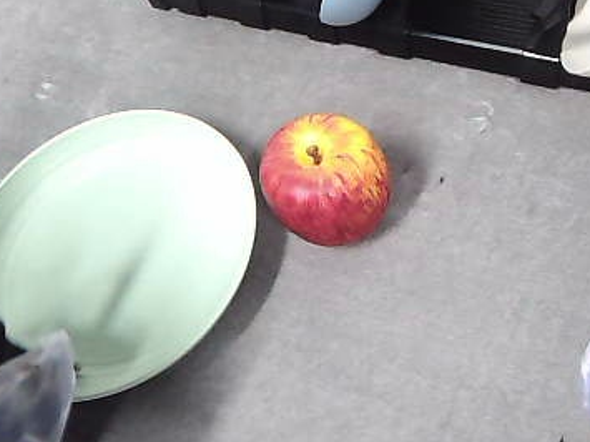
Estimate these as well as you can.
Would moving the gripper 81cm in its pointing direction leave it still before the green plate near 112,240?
no

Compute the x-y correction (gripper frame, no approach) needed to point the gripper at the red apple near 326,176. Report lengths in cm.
0.3cm to the left, 5.3cm down

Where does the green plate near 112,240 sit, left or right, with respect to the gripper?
left

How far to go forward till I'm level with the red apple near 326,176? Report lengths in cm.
roughly 26.6cm

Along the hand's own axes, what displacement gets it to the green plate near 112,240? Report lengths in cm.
14.4cm to the left, 11.9cm down, 33.7cm forward

